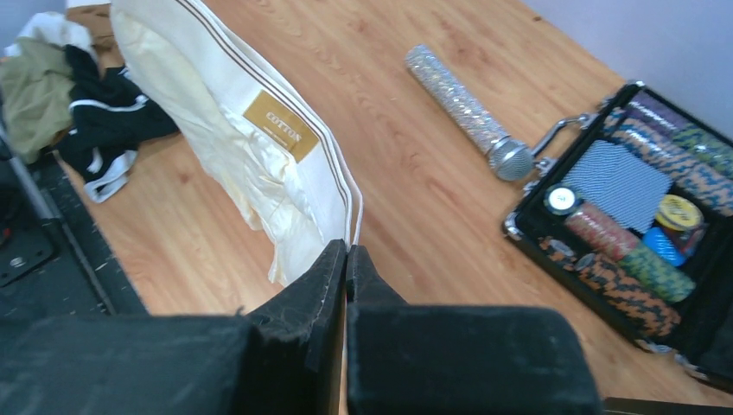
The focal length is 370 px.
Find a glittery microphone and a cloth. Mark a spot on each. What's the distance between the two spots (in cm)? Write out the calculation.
Glittery microphone: pixel (507, 151), depth ≈ 44.7 cm
Cloth: pixel (36, 84), depth ≈ 49.0 cm
Difference in the image plane ≈ 61.7 cm
Depth difference = 49.0 - 44.7 = 4.3 cm
Straight-line distance = √(difference in the image plane² + depth difference²) = √(61.7² + 4.3²) = 61.8 cm
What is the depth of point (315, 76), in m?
0.544
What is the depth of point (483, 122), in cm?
47.2
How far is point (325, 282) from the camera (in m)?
0.098
